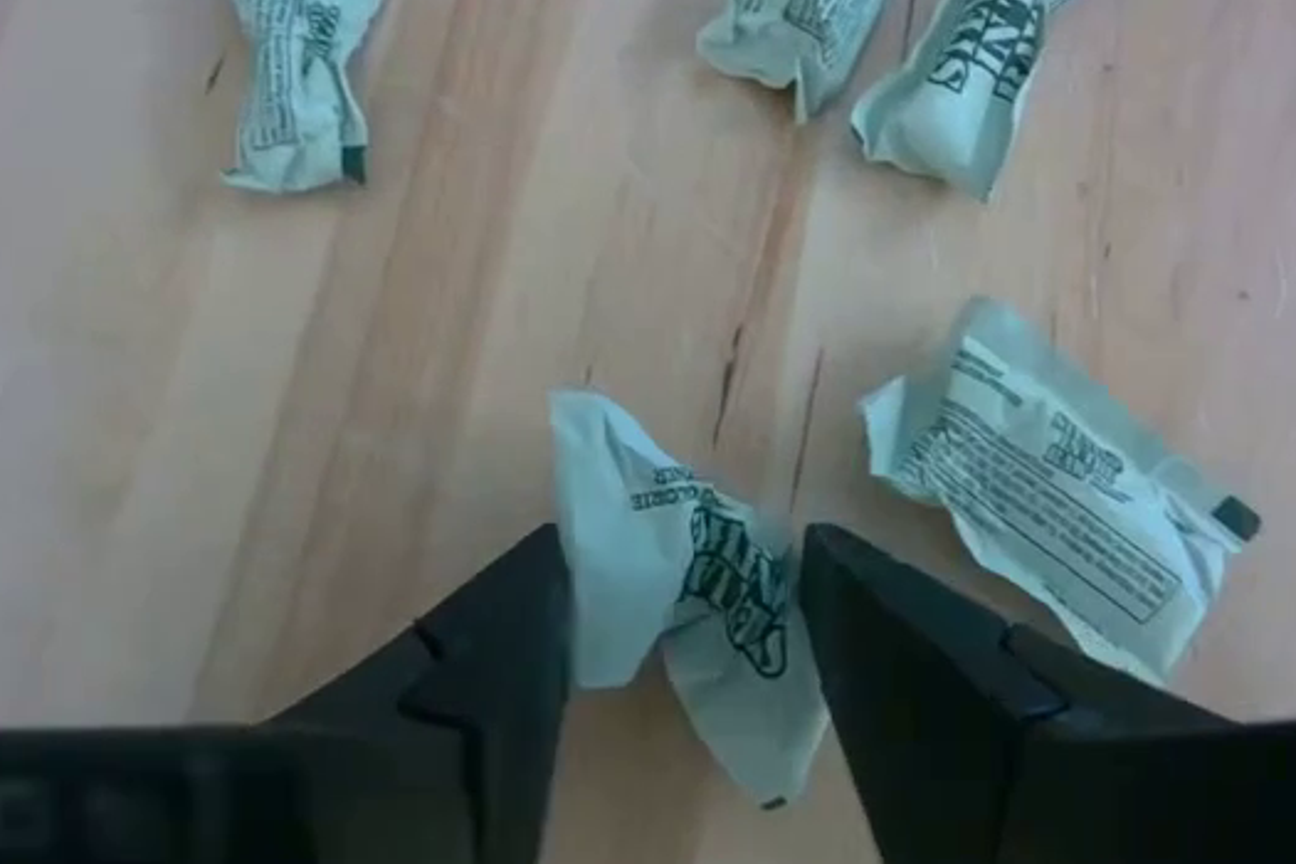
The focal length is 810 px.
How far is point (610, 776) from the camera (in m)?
0.104
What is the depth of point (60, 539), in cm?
11.1
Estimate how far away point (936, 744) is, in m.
0.074
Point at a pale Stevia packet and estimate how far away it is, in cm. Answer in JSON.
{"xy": [1092, 517], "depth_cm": 10.6}
